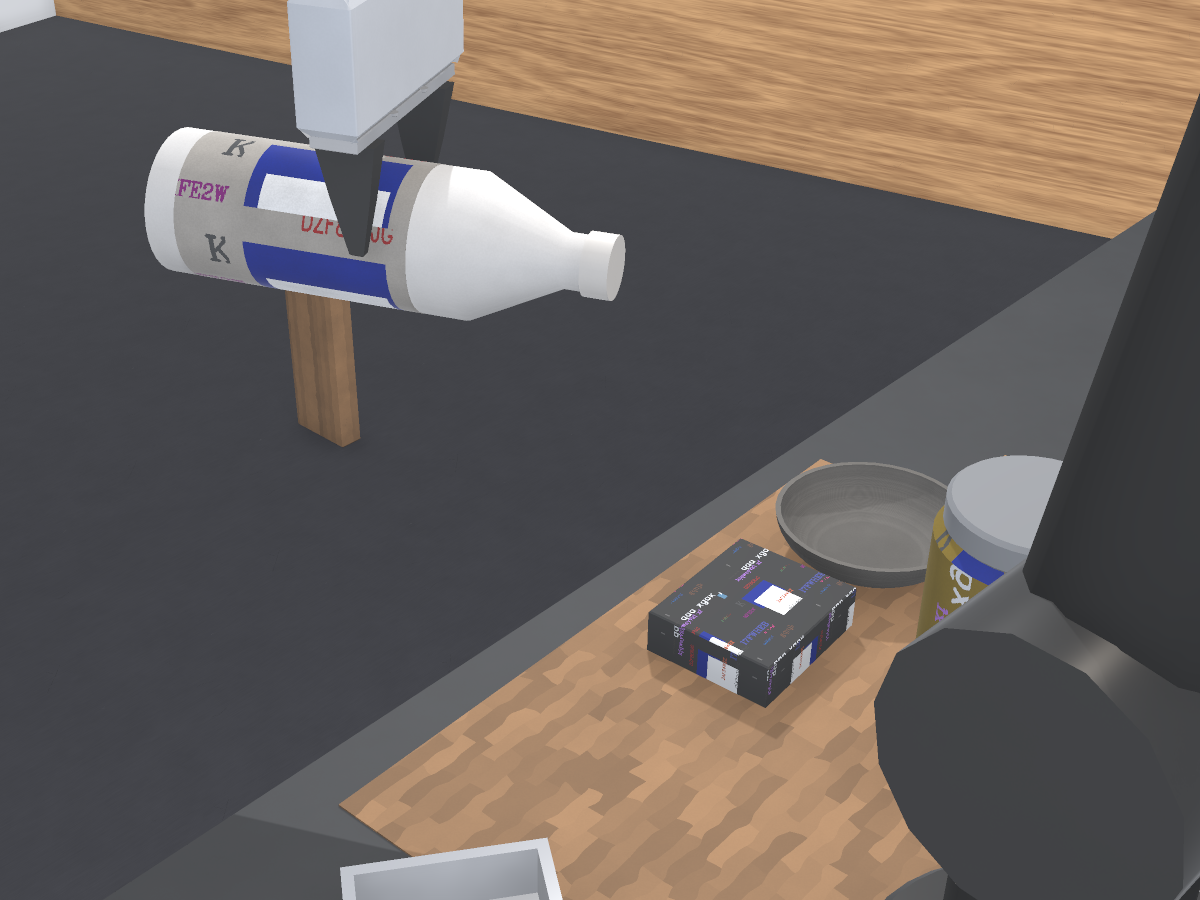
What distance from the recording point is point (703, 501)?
7.708ft

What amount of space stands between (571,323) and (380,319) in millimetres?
360

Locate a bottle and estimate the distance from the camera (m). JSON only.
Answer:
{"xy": [415, 238], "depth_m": 0.672}

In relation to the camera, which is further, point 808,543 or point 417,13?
point 808,543

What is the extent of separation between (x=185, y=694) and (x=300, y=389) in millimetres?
675

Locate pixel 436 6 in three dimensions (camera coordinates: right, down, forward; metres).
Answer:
(-0.073, -0.197, 0.676)

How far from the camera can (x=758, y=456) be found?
8.089 feet

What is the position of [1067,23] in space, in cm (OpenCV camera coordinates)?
(95.0, -86.7, 309.5)

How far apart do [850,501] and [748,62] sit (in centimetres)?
274.2

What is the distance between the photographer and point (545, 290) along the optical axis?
68.8cm

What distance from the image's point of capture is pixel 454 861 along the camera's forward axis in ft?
2.099

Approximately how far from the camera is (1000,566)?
63.3 cm

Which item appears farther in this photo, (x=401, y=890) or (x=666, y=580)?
(x=666, y=580)

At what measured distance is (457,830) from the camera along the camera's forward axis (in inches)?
27.34

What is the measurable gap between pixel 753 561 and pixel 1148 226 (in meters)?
0.669

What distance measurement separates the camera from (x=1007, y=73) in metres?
3.202

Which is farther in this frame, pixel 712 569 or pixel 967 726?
pixel 712 569

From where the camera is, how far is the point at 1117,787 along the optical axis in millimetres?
440
